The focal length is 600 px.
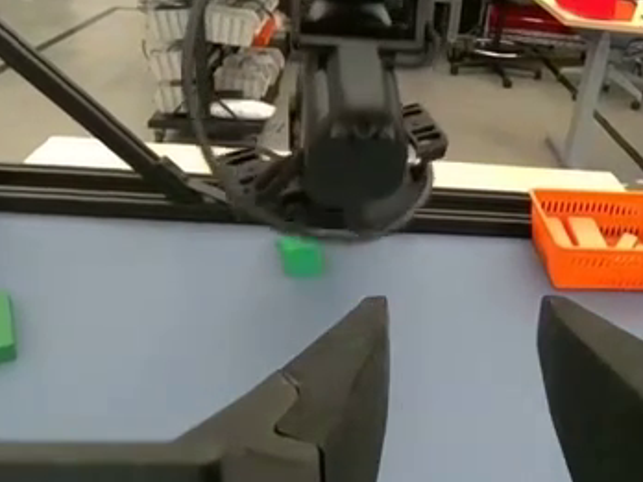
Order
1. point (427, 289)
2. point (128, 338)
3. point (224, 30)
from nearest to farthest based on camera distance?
point (128, 338), point (427, 289), point (224, 30)

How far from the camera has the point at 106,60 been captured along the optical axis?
3.504m

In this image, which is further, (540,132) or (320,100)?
(540,132)

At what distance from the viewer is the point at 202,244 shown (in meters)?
0.597

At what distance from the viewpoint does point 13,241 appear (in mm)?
598

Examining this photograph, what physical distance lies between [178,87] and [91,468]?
113.39 inches

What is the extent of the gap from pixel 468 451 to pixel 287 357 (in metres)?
0.153

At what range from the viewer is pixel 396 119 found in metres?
0.313

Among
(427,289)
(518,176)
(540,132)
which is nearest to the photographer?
(427,289)

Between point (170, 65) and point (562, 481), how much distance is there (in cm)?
261.7

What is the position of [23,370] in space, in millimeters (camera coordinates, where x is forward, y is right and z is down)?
(457, -208, 91)

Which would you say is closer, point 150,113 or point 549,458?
point 549,458

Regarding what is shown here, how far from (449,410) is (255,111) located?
2473 millimetres

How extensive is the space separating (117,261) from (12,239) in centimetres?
10.8

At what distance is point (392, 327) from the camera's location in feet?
1.633

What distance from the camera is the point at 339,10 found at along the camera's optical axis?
0.337 meters

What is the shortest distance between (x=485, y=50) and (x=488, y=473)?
4.023 metres

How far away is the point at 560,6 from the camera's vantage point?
2283mm

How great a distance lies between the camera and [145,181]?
0.656 meters

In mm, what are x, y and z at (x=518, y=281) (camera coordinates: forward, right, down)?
(552, 189, 39)

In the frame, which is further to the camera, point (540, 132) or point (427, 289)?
point (540, 132)

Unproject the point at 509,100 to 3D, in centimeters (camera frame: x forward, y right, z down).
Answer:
(347.3, 114.1, -85.4)

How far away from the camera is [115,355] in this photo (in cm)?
46.9
